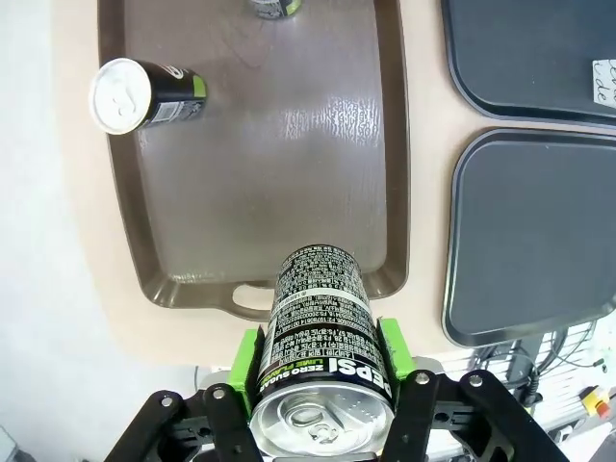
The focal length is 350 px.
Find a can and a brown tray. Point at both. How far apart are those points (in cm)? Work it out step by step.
Can: pixel (323, 390), depth ≈ 9.7 cm
Brown tray: pixel (292, 161), depth ≈ 32.8 cm
Difference in the image plane ≈ 11.8 cm
Depth difference = 32.8 - 9.7 = 23.1 cm
Total distance = sqrt(difference in the image plane^2 + depth difference^2) = sqrt(11.8^2 + 23.1^2) = 25.9 cm
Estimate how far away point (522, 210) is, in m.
0.34
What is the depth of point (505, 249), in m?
0.36
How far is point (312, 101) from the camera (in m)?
0.31
